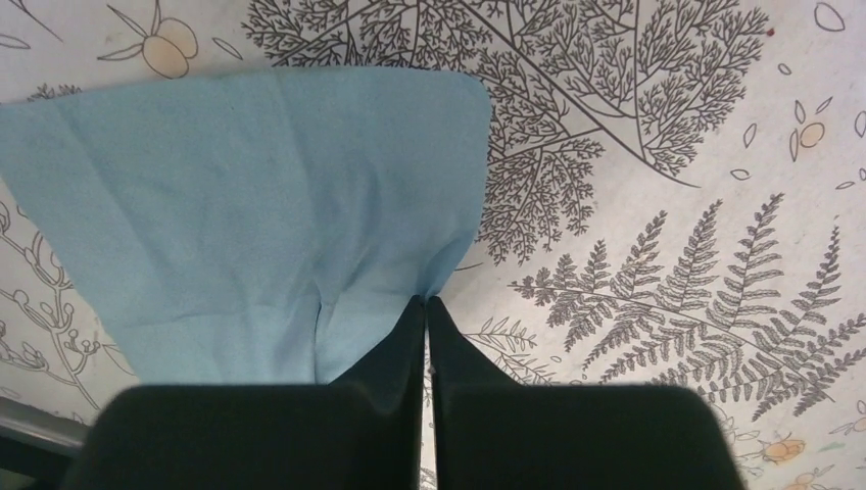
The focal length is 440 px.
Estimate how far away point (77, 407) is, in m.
0.168
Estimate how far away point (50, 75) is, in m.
0.110
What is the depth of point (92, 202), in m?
0.126
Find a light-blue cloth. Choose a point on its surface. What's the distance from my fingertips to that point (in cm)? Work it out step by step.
Where the fingertips would meet: pixel (428, 305), depth ≈ 14.9 cm
Light-blue cloth: pixel (250, 203), depth ≈ 12.8 cm
Ahead = object depth - fingertip depth = 12.8 - 14.9 = -2.1 cm
Right of the fingertips ≈ -5.2 cm
Down from the fingertips ≈ -3.2 cm
Straight-line distance = √(ahead² + right² + down²) = √((-2.1)² + (-5.2)² + (-3.2)²) = 6.5 cm
